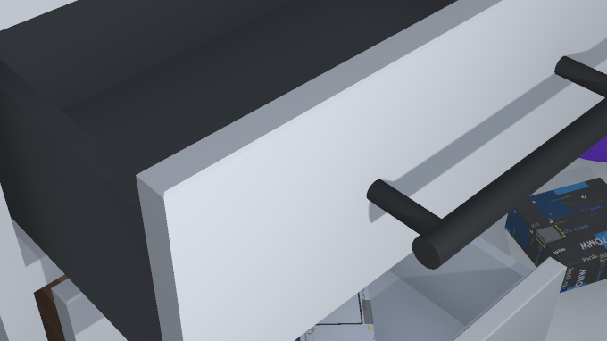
Checking: how far is the box at (583, 232) from my camera right now?
A) 63 centimeters B) 131 centimeters
=> A)
Which of these two is further from the camera: the spot at pixel (386, 129), the spot at pixel (515, 222)?
A) the spot at pixel (515, 222) B) the spot at pixel (386, 129)
=> A)
Can you tell me whether the spot at pixel (11, 277) or the spot at pixel (444, 239) is closer to the camera?
A) the spot at pixel (11, 277) B) the spot at pixel (444, 239)
=> B)
what depth is the spot at pixel (477, 330) at
A) 46 centimeters B) 100 centimeters
=> A)
